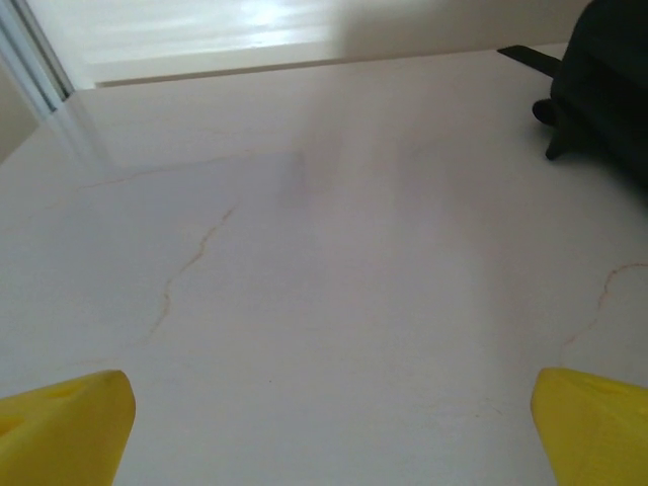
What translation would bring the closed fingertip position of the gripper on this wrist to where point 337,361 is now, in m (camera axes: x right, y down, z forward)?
(0.004, 0.018, 0.081)

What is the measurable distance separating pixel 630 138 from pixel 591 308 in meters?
0.111

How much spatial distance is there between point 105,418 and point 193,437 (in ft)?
0.269

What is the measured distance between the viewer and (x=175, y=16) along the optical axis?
409 mm

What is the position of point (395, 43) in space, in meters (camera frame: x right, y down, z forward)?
(0.077, -0.217, 0.435)

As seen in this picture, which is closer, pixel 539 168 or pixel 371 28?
pixel 539 168

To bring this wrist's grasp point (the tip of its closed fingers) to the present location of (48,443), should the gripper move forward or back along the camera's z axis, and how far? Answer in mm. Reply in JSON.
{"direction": "back", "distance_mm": 25}

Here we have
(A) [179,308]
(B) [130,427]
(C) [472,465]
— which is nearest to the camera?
(B) [130,427]

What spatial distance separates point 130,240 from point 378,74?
0.926ft

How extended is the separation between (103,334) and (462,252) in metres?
0.188

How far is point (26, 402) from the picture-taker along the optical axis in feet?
0.248

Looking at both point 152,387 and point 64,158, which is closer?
point 152,387

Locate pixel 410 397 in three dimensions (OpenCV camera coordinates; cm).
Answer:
(3.5, 6.3, 16.0)

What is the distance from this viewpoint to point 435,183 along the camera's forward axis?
258 millimetres

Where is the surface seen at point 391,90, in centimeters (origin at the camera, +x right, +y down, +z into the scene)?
(6.1, -13.8, 36.4)

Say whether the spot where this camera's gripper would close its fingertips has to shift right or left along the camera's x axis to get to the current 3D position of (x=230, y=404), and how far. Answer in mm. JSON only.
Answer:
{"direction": "left", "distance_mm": 41}

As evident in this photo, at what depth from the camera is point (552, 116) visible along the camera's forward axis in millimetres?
276

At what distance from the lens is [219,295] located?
20.8 centimetres

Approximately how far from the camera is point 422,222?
0.233m

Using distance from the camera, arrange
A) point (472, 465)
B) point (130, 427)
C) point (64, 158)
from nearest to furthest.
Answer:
1. point (130, 427)
2. point (472, 465)
3. point (64, 158)

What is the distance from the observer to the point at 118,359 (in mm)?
185

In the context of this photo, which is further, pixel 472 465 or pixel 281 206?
pixel 281 206

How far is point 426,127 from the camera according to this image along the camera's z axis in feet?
1.020

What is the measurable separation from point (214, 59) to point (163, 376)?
0.374 meters

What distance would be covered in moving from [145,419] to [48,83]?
41.7 centimetres

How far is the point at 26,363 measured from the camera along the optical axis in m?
0.188

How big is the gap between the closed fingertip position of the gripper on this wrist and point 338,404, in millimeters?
74
